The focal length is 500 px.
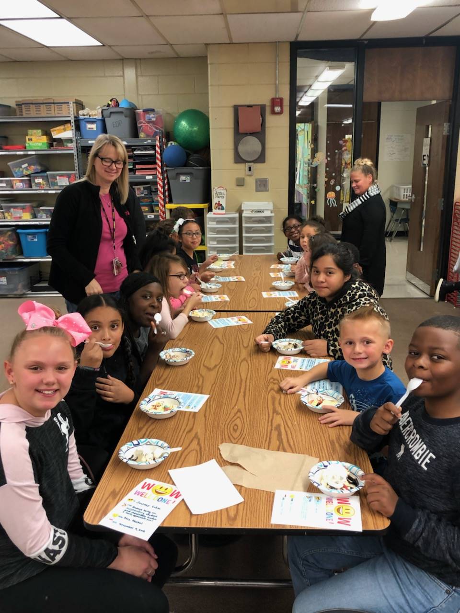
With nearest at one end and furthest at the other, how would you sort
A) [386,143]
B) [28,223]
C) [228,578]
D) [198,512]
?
[198,512] < [228,578] < [28,223] < [386,143]

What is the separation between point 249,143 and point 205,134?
0.63 m

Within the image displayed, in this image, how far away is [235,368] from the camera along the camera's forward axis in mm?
2041

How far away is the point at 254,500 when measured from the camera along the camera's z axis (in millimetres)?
1220

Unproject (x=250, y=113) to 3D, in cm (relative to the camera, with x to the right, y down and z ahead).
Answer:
(21, -199, 518)

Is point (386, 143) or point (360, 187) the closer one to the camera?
point (360, 187)

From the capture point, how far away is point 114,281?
2.93 m

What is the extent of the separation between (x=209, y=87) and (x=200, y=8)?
1.31 meters

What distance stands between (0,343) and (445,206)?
15.6ft

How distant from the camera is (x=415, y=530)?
46.2 inches

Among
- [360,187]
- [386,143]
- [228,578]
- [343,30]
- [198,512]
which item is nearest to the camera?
[198,512]

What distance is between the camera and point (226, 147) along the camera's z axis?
538 centimetres

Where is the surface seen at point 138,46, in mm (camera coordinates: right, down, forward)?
(-933, -2649, 5121)

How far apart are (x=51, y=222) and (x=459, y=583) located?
240 cm

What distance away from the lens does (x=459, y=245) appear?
5301 mm

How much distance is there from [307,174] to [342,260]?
376 centimetres

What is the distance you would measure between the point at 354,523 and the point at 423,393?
1.12 ft

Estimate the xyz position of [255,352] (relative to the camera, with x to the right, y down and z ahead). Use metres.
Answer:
(0.11, 0.20, 2.22)

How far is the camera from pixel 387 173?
927cm

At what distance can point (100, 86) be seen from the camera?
5945mm

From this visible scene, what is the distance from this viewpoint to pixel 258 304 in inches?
123

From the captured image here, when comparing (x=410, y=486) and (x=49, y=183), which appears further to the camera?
(x=49, y=183)

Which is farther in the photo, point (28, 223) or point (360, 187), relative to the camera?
point (28, 223)
